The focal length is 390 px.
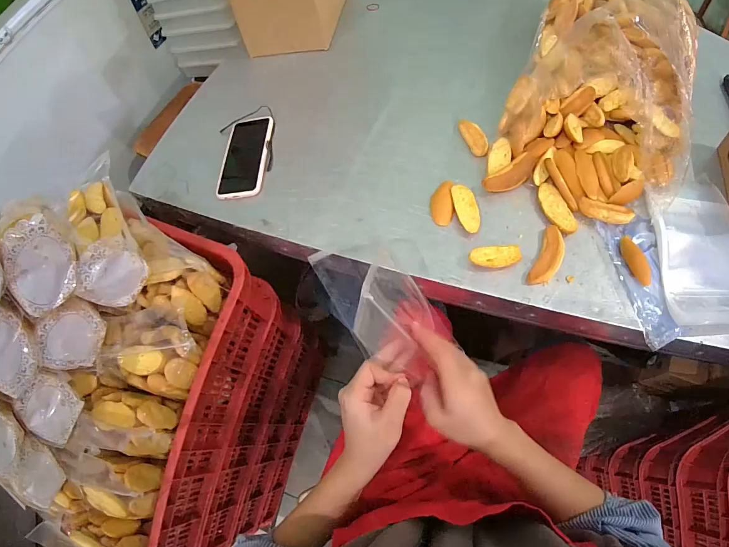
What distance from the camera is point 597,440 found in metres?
0.823

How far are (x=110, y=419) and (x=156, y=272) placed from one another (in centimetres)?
22.3

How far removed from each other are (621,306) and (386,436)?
370 mm

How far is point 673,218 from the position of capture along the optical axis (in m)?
0.456

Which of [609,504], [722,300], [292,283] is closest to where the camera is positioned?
[609,504]

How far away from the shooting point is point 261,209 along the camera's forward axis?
605 millimetres

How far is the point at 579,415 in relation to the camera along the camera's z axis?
496 millimetres

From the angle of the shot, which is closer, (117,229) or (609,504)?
(609,504)

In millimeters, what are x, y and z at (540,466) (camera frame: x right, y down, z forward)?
(166, 197, 319)

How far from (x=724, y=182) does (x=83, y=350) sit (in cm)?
112.9

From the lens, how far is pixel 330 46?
0.749 metres

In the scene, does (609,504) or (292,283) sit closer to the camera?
(609,504)

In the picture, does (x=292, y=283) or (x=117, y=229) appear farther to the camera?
(x=292, y=283)

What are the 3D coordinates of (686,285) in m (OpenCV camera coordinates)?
(0.484, 0.031, 0.435)

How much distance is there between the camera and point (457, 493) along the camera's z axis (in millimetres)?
428

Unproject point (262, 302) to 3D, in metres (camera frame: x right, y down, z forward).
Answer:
(-0.178, 0.051, 0.658)

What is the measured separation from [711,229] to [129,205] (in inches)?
38.80

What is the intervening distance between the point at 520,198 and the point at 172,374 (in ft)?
1.830

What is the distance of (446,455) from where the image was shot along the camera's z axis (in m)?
0.485

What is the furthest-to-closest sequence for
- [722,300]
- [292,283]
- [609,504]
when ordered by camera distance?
[292,283] → [722,300] → [609,504]

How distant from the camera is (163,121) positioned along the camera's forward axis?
97.7cm

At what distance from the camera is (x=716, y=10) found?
1459mm

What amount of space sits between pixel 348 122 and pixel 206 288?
0.378 meters
